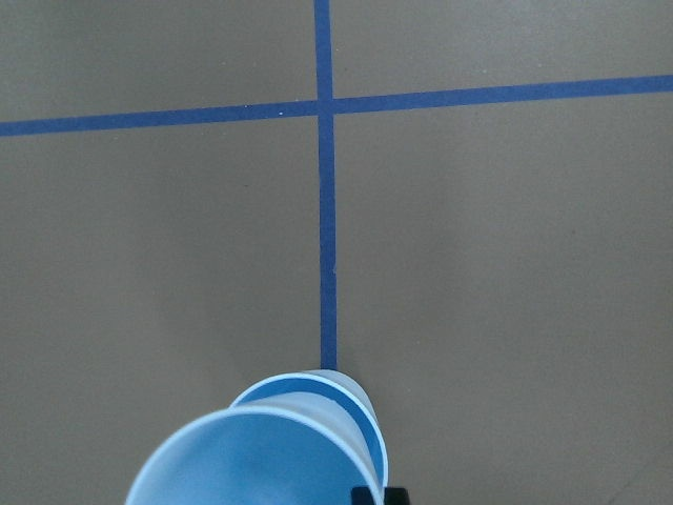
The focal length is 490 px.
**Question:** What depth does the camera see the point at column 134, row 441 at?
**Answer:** 30.2 cm

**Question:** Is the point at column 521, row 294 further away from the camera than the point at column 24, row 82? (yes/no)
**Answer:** no

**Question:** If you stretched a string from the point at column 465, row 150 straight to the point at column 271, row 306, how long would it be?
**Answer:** 15.1 cm

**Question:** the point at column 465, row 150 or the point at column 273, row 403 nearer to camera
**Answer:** the point at column 273, row 403

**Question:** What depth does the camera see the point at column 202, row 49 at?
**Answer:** 32.0 cm

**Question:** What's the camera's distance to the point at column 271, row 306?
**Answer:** 29.9 cm

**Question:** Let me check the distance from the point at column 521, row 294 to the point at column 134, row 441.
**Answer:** 25.2 cm

